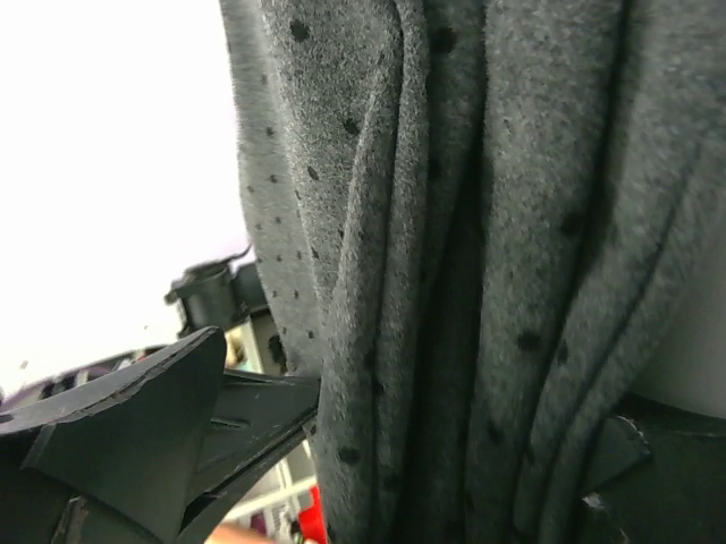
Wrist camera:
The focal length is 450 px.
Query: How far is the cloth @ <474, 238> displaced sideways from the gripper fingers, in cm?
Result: 2.6 cm right, roughly.
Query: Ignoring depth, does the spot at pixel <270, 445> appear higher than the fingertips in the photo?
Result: No.
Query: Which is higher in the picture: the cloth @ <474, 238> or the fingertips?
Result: In the picture, the cloth @ <474, 238> appears higher than the fingertips.
